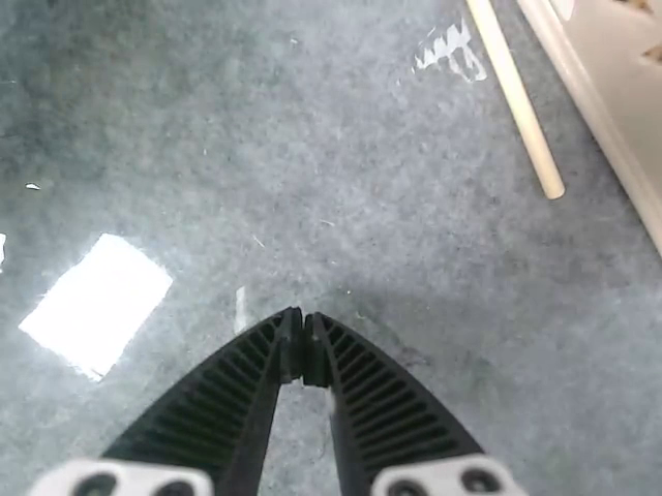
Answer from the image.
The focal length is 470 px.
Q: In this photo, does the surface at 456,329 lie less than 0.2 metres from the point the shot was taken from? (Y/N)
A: Y
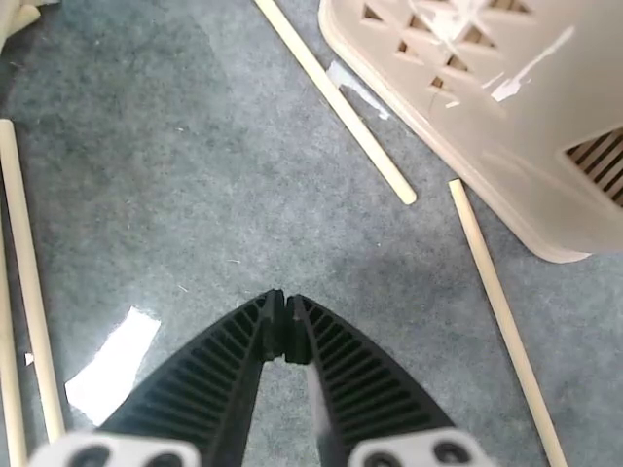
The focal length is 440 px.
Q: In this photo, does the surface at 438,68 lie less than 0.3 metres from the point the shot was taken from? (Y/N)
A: Y
